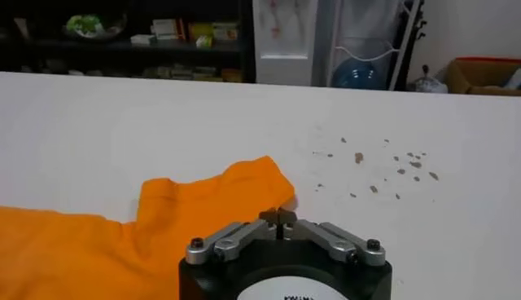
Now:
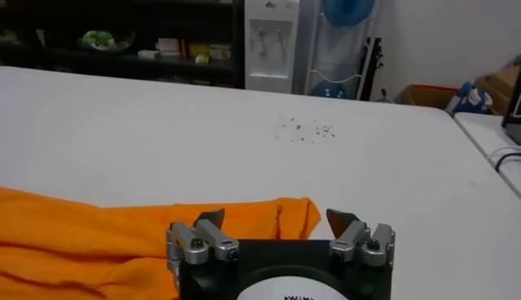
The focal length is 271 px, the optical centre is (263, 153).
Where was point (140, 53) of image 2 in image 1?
[133, 39]
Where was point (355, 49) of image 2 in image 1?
[387, 18]
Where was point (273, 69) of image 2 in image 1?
[289, 49]
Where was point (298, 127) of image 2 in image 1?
[359, 159]
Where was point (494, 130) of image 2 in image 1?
out of view
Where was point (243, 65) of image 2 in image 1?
[253, 46]
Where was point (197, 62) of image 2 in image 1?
[198, 46]
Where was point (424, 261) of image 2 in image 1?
out of view
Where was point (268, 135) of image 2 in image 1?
[303, 182]
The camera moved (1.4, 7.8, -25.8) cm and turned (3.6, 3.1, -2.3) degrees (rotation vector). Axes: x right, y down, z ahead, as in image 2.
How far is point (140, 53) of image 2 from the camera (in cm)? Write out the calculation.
Match in image 1: (133, 39)
Lens distortion: small
Without the rotation = (133, 39) rotated by (-3.6, -3.1, 2.3) degrees = (122, 50)
Shift in x = 122 - 140 = -18 px
Pixels from centre = 122 - 263 = -141 px
Depth = (focal length * move right - pixels from centre * move ahead) / shift = (271 * 1.4 - (-141) * (-25.8)) / (-18) = (379.4 - 3637.8) / (-18) = -3258.4 / (-18) = 181.0 cm
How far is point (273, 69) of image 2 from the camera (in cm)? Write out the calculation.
Match in image 1: (289, 49)
Lens distortion: small
Without the rotation = (289, 49) rotated by (-3.6, -3.1, 2.3) degrees = (278, 69)
Shift in x = 278 - 273 = 5 px, too small to triangulate
Estimated depth ≈ 162.4 cm
